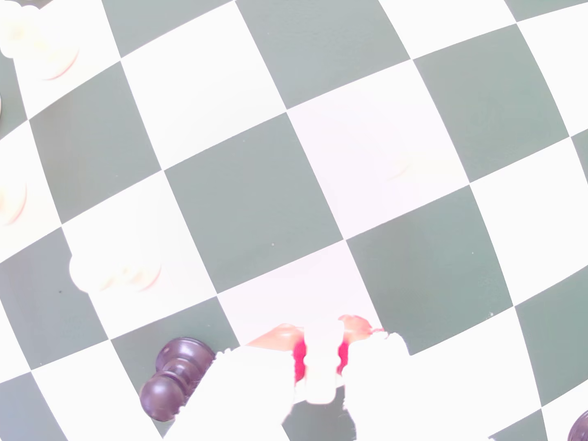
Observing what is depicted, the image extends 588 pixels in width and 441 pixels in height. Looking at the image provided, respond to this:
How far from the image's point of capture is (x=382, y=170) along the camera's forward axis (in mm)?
130

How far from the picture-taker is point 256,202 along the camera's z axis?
0.133 meters

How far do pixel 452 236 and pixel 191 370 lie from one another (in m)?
0.077

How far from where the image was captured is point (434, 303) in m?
0.130

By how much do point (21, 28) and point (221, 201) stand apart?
7.7cm

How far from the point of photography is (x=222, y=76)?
0.433ft

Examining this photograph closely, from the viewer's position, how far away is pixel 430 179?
129 millimetres

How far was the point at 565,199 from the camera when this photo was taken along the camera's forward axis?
12.6 cm

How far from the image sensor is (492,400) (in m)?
0.129

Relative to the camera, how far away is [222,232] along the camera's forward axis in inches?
5.25

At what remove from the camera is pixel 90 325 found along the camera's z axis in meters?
0.137

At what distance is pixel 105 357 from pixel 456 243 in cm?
10.6

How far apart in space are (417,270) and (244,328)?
4.9 cm

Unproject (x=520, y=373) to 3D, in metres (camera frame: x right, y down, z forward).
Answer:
(0.067, 0.045, 0.128)

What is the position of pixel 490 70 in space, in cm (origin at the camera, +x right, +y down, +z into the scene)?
(5.5, -4.3, 12.6)

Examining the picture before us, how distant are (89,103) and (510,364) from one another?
146 mm

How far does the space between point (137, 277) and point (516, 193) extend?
0.106m

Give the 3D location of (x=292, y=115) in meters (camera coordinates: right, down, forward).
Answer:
(0.000, -0.028, 0.131)
